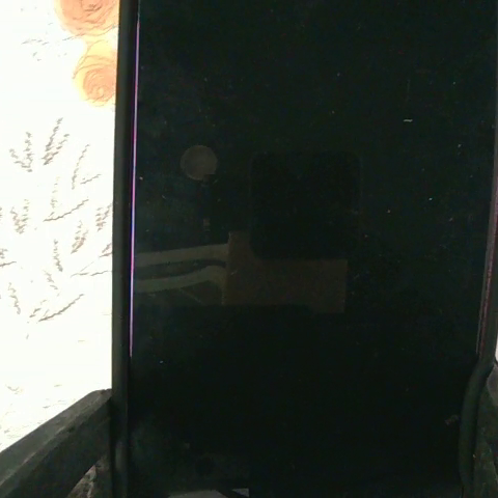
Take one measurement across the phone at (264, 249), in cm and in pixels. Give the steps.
True size ≈ 7.1 cm
Opposite edges: (114, 249), (489, 249)
Apparent size = 489 - 114 = 375 px
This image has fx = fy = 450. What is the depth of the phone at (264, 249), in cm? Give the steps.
Distance from the camera = focal length * true size / apparent size = 450 * 7.1 / 375 = 8.5 cm
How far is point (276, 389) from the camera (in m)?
0.086
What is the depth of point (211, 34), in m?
0.079
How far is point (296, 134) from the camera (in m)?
0.081
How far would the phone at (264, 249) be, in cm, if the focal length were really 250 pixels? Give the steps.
Distance from the camera = focal length * true size / apparent size = 250 * 7.1 / 375 = 4.7 cm
